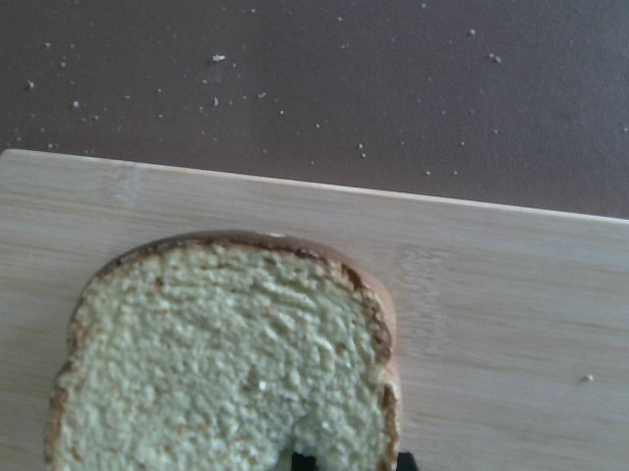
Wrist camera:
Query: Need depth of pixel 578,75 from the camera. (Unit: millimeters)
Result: 164 millimeters
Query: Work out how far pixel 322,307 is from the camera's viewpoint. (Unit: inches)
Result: 4.9 inches
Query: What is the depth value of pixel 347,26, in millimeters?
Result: 172 millimeters
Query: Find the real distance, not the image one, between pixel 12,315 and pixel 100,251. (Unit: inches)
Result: 1.4 inches
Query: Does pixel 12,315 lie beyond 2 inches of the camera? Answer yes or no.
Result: yes
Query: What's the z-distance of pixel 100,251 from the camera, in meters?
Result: 0.146 meters
